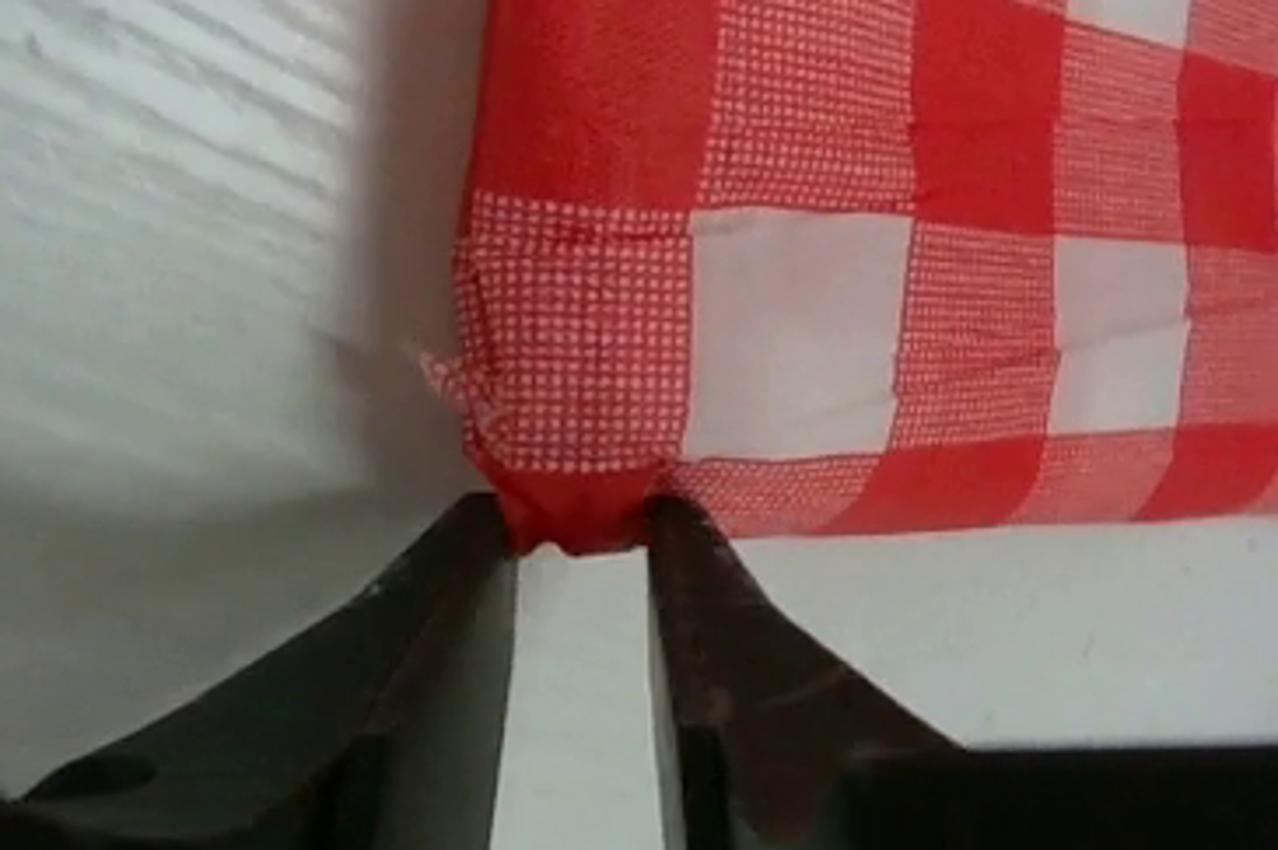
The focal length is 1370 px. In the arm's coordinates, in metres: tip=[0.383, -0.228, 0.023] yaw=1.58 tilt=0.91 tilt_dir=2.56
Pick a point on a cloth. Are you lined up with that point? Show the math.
Cloth: at (1129, 8)
Going straight down, the gripper lands at: (576, 515)
Error right in the picture: about 0.097 m
Error up in the picture: about 0.059 m
Picture right, in the arm's axes = (cos(yaw), sin(yaw)) = (cos(1.58), sin(1.58)) = (-0.009, 1.000)
Picture up, in the arm's axes = (-sin(yaw), cos(yaw)) = (-1.000, -0.009)
Move = error right * picture right + error up * picture up = 0.097 * (-0.009, 1.000) + 0.059 * (-1.000, -0.009) = (-0.060, 0.096) m
Goal = tip + move = (0.383, -0.228) + (-0.060, 0.096) = (0.323, -0.132) m
Length of the move = sqrt((-0.060)^2 + 0.096^2) = 0.113 m
Lined up (within 0.02 m)? 0.113 >= 0.02, so no
